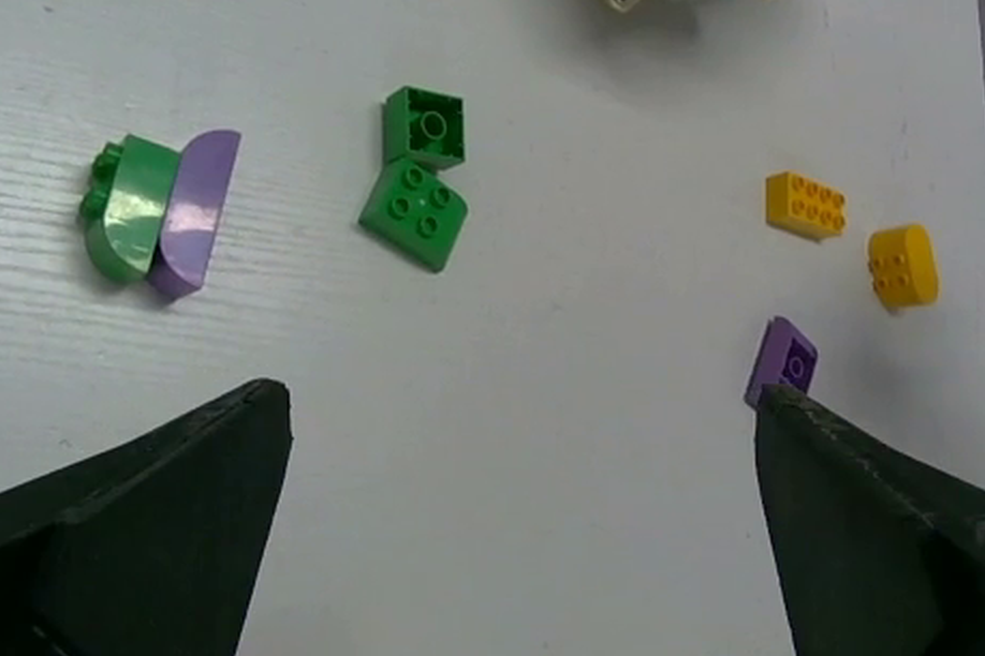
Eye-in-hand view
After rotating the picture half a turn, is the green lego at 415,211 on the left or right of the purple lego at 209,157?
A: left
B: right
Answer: A: left
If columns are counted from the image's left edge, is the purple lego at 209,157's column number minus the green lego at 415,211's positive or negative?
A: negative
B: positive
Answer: A: negative
